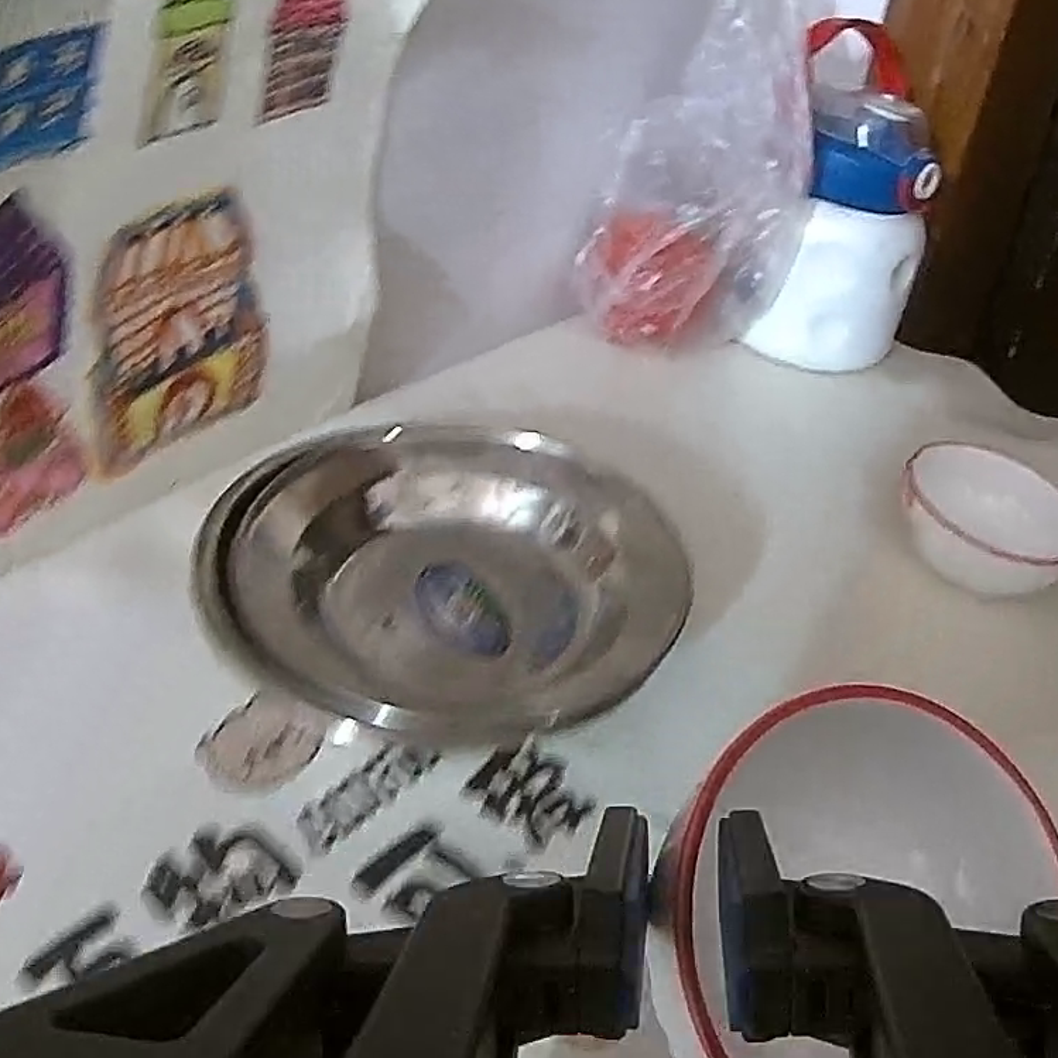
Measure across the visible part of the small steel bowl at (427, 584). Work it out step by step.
Real size ≈ 16.8 cm
Edges: (192, 572), (691, 599)
Size in the image = √((691 − 192)² + (599 − 572)²) = 500 px
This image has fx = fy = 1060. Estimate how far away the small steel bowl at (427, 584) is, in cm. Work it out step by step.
Depth = focal length × real size / size in the image = 1060 × 16.8 / 500 = 35.6 cm
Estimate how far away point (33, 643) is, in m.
0.313
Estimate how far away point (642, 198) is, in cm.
50.7
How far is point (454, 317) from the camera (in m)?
0.506
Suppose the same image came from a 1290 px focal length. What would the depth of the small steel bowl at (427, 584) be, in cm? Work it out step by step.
Depth = focal length × real size / size in the image = 1290 × 16.8 / 500 = 43.3 cm
